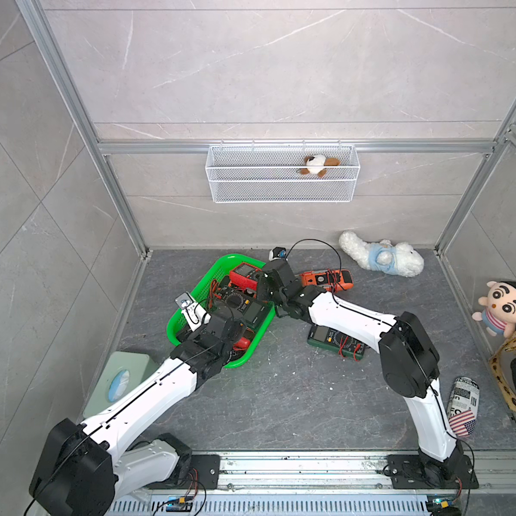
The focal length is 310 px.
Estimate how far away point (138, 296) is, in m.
1.089
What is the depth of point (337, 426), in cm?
81.9
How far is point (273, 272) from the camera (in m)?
0.719
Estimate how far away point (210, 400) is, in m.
0.863
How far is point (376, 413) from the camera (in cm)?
84.1
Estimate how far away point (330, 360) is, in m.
0.941
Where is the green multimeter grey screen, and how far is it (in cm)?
(245, 308), 95.7 cm
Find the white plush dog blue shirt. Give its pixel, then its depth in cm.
(370, 256), 109.7 cm
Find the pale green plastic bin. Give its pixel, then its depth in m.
(124, 371), 0.839 m
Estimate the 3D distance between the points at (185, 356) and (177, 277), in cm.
60.2
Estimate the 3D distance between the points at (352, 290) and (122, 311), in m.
0.817
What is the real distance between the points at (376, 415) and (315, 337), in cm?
26.5
